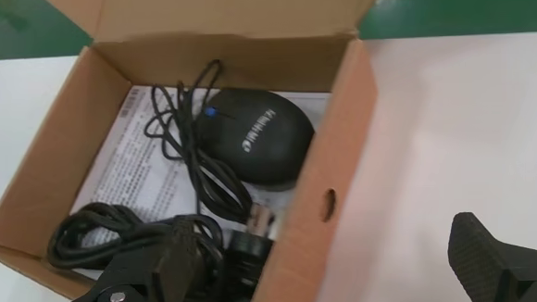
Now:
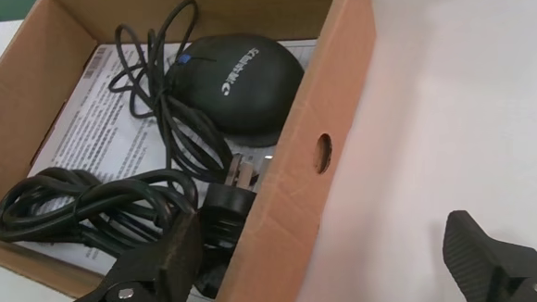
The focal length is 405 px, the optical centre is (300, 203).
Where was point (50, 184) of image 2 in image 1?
[95, 219]
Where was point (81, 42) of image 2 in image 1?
[117, 85]
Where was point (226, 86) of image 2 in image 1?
[246, 143]
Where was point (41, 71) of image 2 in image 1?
[84, 114]
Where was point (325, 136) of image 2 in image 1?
[330, 190]
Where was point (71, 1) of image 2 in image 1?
[110, 52]
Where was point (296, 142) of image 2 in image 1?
[305, 202]
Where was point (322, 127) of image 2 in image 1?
[329, 181]
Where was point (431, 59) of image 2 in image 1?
[425, 117]
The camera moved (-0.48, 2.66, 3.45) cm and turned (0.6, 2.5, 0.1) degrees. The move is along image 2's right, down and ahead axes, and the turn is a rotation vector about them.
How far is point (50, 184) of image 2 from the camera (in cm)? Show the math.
Same point in image 1: (95, 219)
Lens distortion: small
Without the rotation = (95, 219) rotated by (-0.6, -2.5, -0.1) degrees = (72, 224)
Parallax in y = 224 − 184 = 40 px
Pixels from centre = 224 − 203 = 21 px
Depth = (focal length × move down − pixels from centre × move ahead) / parallax = (405 × 2.66 − 21 × 3.45) / 40 = (1077.3 − 72.45) / 40 = 1004.85 / 40 = 25.1 cm
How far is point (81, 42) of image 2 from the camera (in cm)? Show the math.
Same point in image 1: (117, 85)
Lens distortion: small
Without the rotation = (117, 85) rotated by (-0.6, -2.5, -0.1) degrees = (96, 87)
Parallax in y = 87 − 42 = 45 px
Pixels from centre = 87 − 203 = -116 px
Depth = (focal length × move down − pixels from centre × move ahead) / parallax = (405 × 2.66 − (-116) × 3.45) / 45 = (1077.3 − (-400.2)) / 45 = 1477.5 / 45 = 32.8 cm
